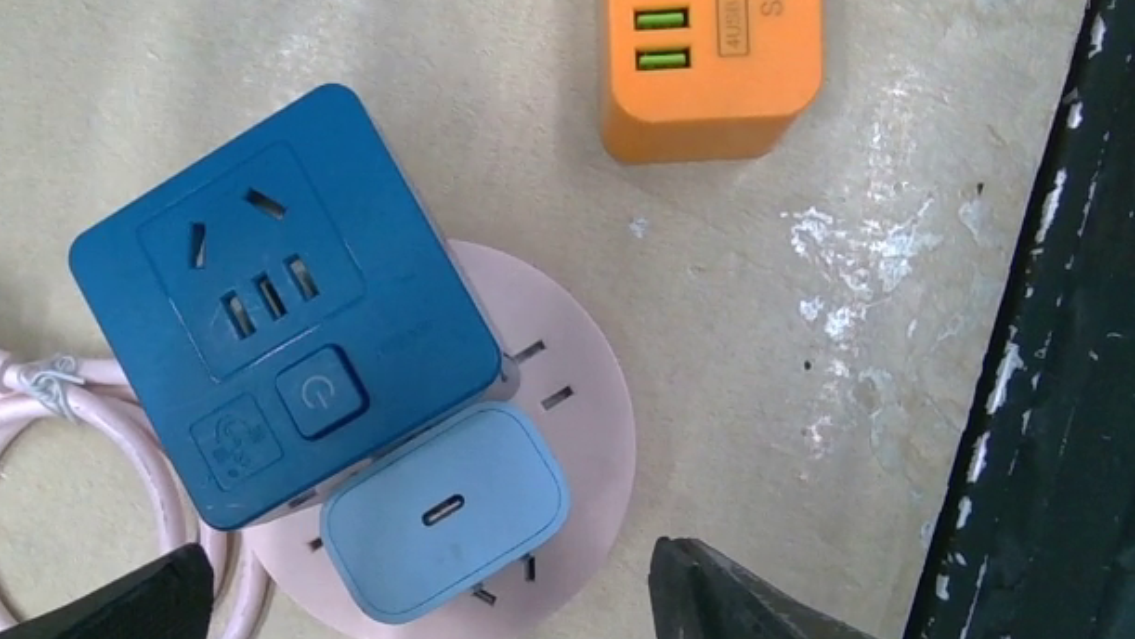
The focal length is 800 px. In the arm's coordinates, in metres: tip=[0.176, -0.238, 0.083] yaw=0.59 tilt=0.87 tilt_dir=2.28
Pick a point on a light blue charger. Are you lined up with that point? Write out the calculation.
Light blue charger: pixel (454, 506)
Where the gripper would land if it went straight down: (443, 552)
Offset right in the image ≈ 0.004 m
Offset up in the image ≈ 0.009 m
Image right, in the arm's axes = (cos(yaw), sin(yaw)) = (cos(0.59), sin(0.59)) = (0.831, 0.556)
Image up, in the arm's axes = (-sin(yaw), cos(yaw)) = (-0.556, 0.831)
Move = offset right × image right + offset up × image up = 0.004 × (0.831, 0.556) + 0.009 × (-0.556, 0.831) = (-0.002, 0.010) m
New position = tip + move = (0.176, -0.238) + (-0.002, 0.010) = (0.174, -0.228) m
Distance to move = √((-0.002)² + 0.010²) = 0.010 m
Lined up (within 0.02 m)? 0.010 < 0.02, so yes
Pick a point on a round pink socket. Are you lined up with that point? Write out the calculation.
Round pink socket: pixel (574, 400)
Where the gripper would land if it went straight down: (443, 552)
Offset right in the image ≈ 0.024 m
Offset up in the image ≈ 0.031 m
Image right, in the arm's axes = (cos(yaw), sin(yaw)) = (cos(0.59), sin(0.59)) = (0.831, 0.556)
Image up, in the arm's axes = (-sin(yaw), cos(yaw)) = (-0.556, 0.831)
Move = offset right × image right + offset up × image up = 0.024 × (0.831, 0.556) + 0.031 × (-0.556, 0.831) = (0.003, 0.039) m
New position = tip + move = (0.176, -0.238) + (0.003, 0.039) = (0.179, -0.199) m
Distance to move = √(0.003² + 0.039²) = 0.039 m
Lined up (within 0.02 m)? 0.039 ≥ 0.02, so no
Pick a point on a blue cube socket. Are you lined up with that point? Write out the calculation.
Blue cube socket: pixel (279, 298)
Where the gripper would land if it went straight down: (443, 552)
Offset right in the image ≈ -0.025 m
Offset up in the image ≈ 0.044 m
Image right, in the arm's axes = (cos(yaw), sin(yaw)) = (cos(0.59), sin(0.59)) = (0.831, 0.556)
Image up, in the arm's axes = (-sin(yaw), cos(yaw)) = (-0.556, 0.831)
Move = offset right × image right + offset up × image up = -0.025 × (0.831, 0.556) + 0.044 × (-0.556, 0.831) = (-0.045, 0.023) m
New position = tip + move = (0.176, -0.238) + (-0.045, 0.023) = (0.131, -0.215) m
Distance to move = √((-0.045)² + 0.023²) = 0.051 m
Lined up (within 0.02 m)? 0.051 ≥ 0.02, so no
